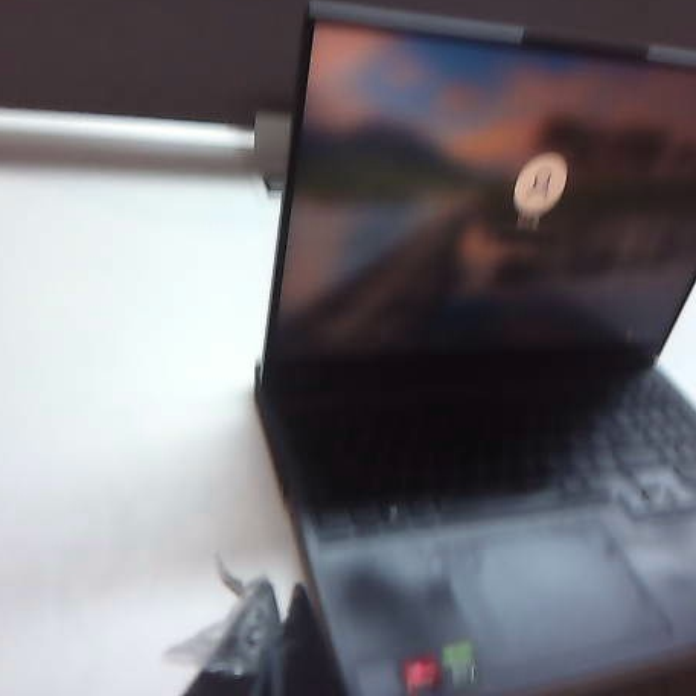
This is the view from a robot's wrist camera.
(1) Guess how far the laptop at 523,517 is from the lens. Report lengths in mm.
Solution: approximately 444 mm
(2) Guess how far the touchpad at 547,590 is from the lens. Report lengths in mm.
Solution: approximately 403 mm
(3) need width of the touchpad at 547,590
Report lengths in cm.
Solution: approximately 7.7 cm
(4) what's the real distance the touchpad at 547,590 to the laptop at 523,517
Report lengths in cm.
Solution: approximately 5.2 cm
